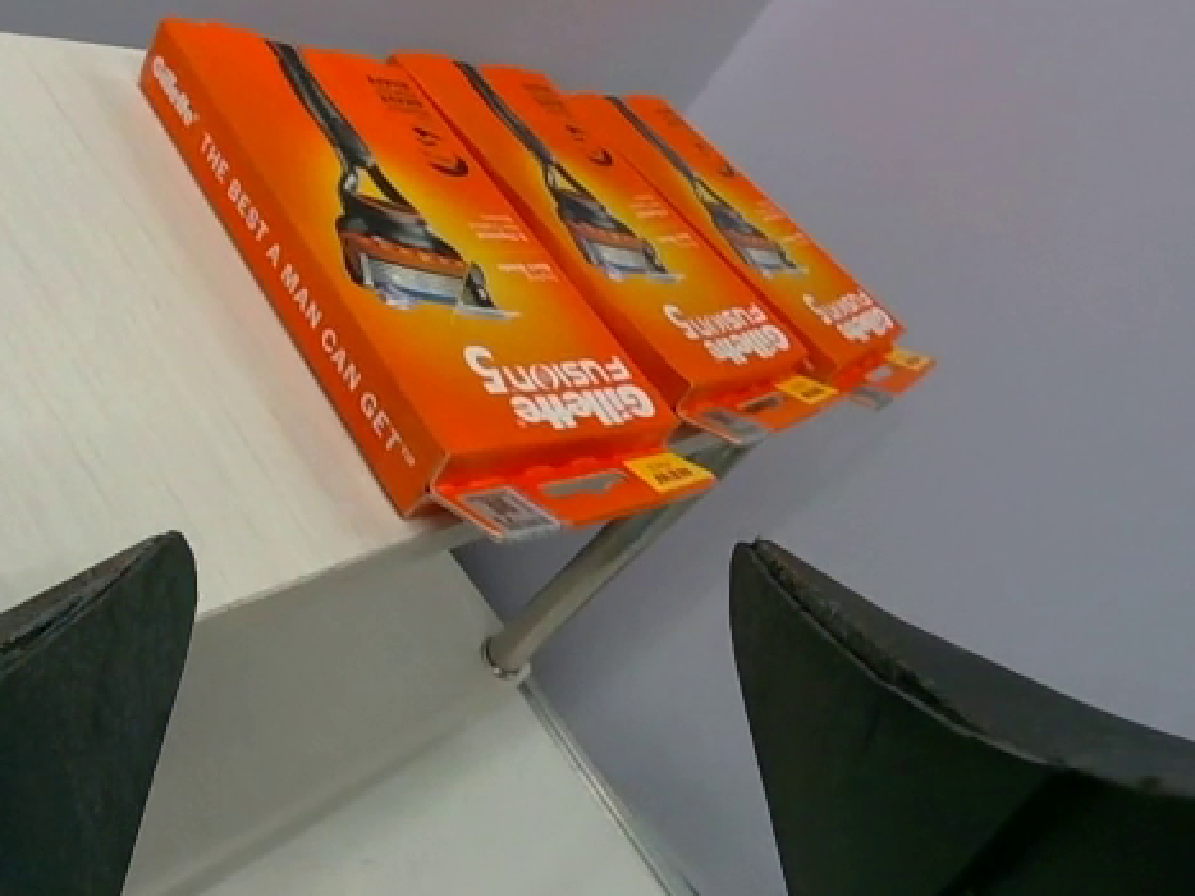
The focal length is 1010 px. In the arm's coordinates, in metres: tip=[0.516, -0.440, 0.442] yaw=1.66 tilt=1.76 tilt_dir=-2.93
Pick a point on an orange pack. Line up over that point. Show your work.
Orange pack: at (490, 400)
Going straight down, the gripper lands at: (275, 785)
Offset right in the image ≈ 0.026 m
Offset up in the image ≈ 0.106 m
Image right, in the arm's axes = (cos(yaw), sin(yaw)) = (cos(1.66), sin(1.66)) = (-0.089, 0.996)
Image up, in the arm's axes = (-sin(yaw), cos(yaw)) = (-0.996, -0.089)
Move = offset right × image right + offset up × image up = 0.026 × (-0.089, 0.996) + 0.106 × (-0.996, -0.089) = (-0.108, 0.016) m
Goal = tip + move = (0.516, -0.440) + (-0.108, 0.016) = (0.408, -0.424) m
Distance to move = √((-0.108)² + 0.016²) = 0.109 m
Lined up to begin with (within 0.02 m)? 0.109 ≥ 0.02, so no
